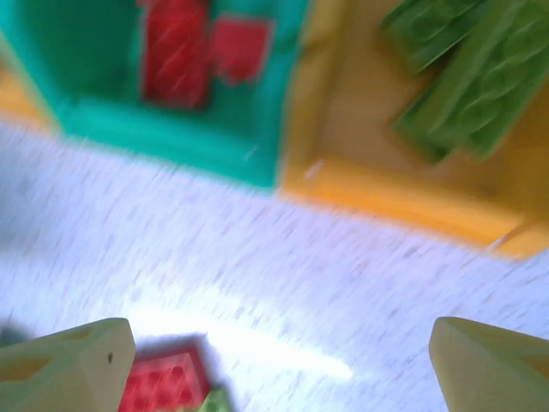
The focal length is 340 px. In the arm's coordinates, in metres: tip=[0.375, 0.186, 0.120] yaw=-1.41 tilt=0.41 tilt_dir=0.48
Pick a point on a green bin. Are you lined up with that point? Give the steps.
Green bin: pixel (180, 137)
Going straight down, the gripper lands at: (305, 254)
Offset right in the image: about -0.055 m
Offset up in the image: about 0.065 m
Image right, in the arm's axes = (cos(yaw), sin(yaw)) = (cos(-1.41), sin(-1.41)) = (0.160, -0.987)
Image up, in the arm's axes = (-sin(yaw), cos(yaw)) = (0.987, 0.160)
Move = offset right * image right + offset up * image up = -0.055 * (0.160, -0.987) + 0.065 * (0.987, 0.160) = (0.055, 0.065) m
New position = tip + move = (0.375, 0.186) + (0.055, 0.065) = (0.430, 0.251) m
Length of the move = sqrt(0.055^2 + 0.065^2) = 0.085 m
Lined up (within 0.02 m)? 0.085 >= 0.02, so no
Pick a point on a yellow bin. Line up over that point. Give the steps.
Yellow bin: pixel (403, 202)
Going straight down, the gripper lands at: (305, 254)
Offset right in the image: about 0.047 m
Offset up in the image: about 0.034 m
Image right, in the arm's axes = (cos(yaw), sin(yaw)) = (cos(-1.41), sin(-1.41)) = (0.160, -0.987)
Image up, in the arm's axes = (-sin(yaw), cos(yaw)) = (0.987, 0.160)
Move = offset right * image right + offset up * image up = 0.047 * (0.160, -0.987) + 0.034 * (0.987, 0.160) = (0.041, -0.041) m
New position = tip + move = (0.375, 0.186) + (0.041, -0.041) = (0.416, 0.145) m
Length of the move = sqrt(0.041^2 + (-0.041)^2) = 0.058 m
Lined up already (within 0.02 m)? 0.058 >= 0.02, so no
